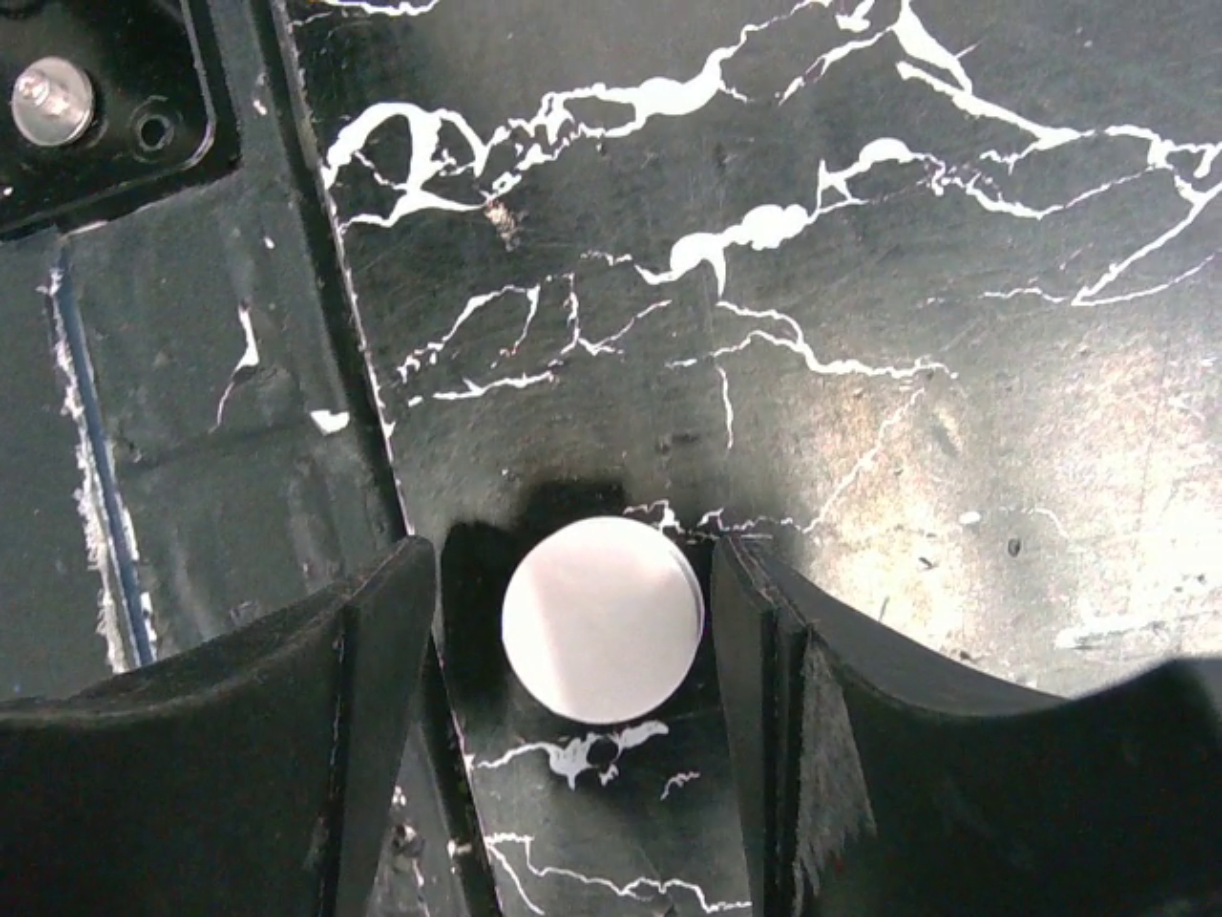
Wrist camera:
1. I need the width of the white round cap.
about 3.9cm
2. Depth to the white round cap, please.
about 14.8cm
